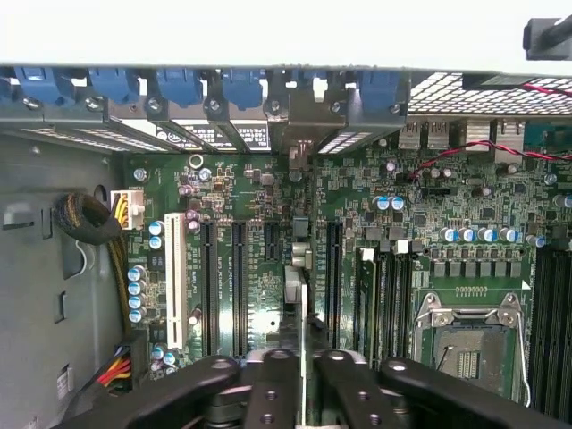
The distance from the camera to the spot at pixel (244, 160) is 22.7 centimeters.
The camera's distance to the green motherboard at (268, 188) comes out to 22.9 centimeters.
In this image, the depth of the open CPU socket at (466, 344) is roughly 23.9 centimeters.
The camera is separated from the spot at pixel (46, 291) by 16.2 centimeters.
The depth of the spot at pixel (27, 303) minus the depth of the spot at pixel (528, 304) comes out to -8.9 centimeters.
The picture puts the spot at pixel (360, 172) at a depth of 22.9 centimeters.
